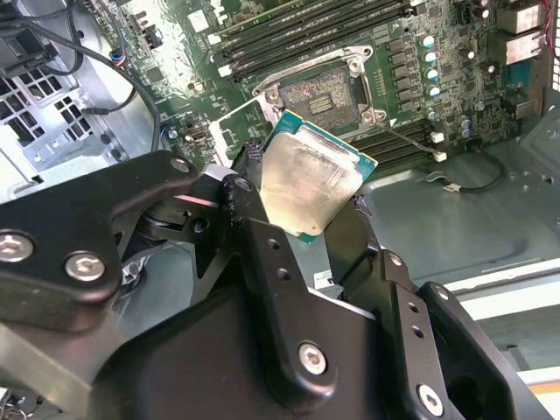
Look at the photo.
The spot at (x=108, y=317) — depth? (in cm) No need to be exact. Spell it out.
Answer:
Six centimetres.
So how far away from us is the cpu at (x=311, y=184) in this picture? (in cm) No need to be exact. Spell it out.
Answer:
Fourteen centimetres.
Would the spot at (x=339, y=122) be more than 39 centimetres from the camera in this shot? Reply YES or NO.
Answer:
NO.
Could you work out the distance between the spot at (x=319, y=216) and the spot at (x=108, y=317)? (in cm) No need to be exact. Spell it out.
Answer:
Ten centimetres.
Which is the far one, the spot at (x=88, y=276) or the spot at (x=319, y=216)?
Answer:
The spot at (x=319, y=216).
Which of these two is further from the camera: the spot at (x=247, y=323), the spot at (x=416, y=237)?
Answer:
The spot at (x=416, y=237).
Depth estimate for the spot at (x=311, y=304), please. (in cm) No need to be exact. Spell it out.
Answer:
Seven centimetres.
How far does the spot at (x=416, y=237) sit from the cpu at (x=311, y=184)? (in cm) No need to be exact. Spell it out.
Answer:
Sixteen centimetres.
